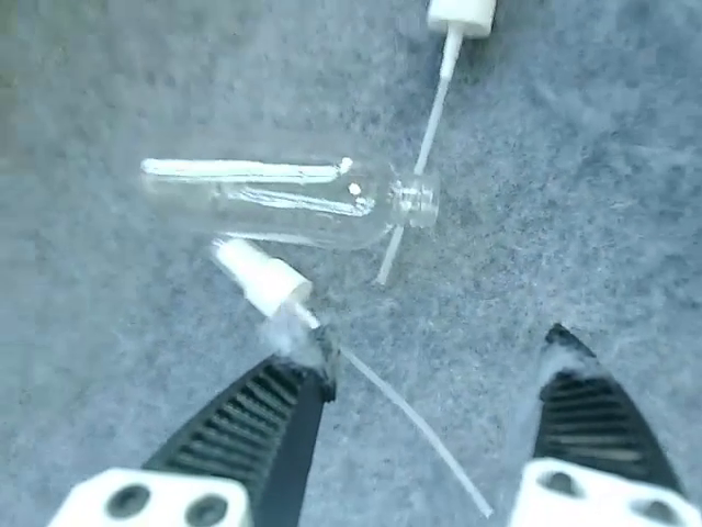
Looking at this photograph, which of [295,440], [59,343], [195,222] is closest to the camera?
[295,440]

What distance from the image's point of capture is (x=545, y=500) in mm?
71

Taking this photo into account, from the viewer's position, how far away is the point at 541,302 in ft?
0.60

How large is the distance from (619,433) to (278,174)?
0.465 feet

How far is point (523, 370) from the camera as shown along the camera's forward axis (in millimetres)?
186

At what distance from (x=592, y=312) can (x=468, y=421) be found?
0.203 ft

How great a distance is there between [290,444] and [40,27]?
10.74 inches

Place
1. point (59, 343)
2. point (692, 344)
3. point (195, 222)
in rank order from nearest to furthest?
point (692, 344), point (195, 222), point (59, 343)

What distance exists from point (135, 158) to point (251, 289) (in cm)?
9.7

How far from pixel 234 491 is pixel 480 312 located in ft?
0.44

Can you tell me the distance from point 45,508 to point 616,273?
0.31m

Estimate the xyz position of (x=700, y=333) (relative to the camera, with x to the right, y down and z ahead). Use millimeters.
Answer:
(118, 24, 167)

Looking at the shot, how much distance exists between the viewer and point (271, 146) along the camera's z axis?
217 mm

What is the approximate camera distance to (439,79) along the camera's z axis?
192mm

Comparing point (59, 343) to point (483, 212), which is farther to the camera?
point (59, 343)

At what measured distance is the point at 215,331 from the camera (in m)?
0.23

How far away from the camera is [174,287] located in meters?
0.24

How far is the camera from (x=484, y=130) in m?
0.19

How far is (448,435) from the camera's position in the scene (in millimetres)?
196

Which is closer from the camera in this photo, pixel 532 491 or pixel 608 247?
pixel 532 491

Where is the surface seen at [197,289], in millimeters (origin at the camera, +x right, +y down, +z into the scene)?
(-72, 12, 233)

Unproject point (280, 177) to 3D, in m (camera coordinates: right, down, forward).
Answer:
(-0.028, -0.033, 0.191)
